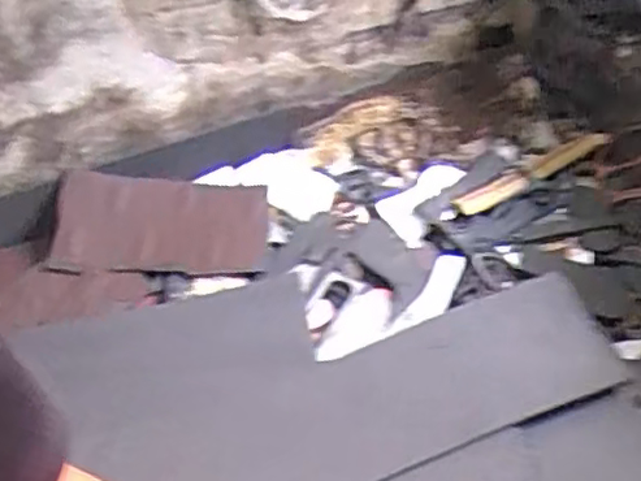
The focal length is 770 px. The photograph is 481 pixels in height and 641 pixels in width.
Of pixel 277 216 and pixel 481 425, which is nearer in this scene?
pixel 481 425

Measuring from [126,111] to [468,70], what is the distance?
83.8 centimetres

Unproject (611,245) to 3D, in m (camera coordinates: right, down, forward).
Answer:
(0.590, 0.009, 1.553)

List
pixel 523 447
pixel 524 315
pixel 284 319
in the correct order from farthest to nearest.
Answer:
1. pixel 284 319
2. pixel 524 315
3. pixel 523 447

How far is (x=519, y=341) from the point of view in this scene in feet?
4.69

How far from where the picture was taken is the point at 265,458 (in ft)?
5.10

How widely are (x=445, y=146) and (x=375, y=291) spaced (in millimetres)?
432

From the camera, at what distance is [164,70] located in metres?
1.68

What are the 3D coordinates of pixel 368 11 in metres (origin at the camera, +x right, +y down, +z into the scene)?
(0.111, -0.531, 1.782)

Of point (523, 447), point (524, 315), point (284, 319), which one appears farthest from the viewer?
point (284, 319)

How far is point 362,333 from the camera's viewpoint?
1580 millimetres

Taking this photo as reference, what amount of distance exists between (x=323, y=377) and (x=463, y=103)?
0.75m

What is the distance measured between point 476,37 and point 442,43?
8.4 cm

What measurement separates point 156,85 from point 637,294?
1066 mm

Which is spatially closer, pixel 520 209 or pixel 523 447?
pixel 523 447

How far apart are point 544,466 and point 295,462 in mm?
495

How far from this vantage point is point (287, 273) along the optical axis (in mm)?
1686

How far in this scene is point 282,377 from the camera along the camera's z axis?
160.6 cm

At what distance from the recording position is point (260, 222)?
1791mm

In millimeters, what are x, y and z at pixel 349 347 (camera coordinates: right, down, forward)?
(59, 220, 1581)

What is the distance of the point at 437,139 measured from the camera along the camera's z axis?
1852 millimetres

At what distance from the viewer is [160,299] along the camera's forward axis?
1.72 meters
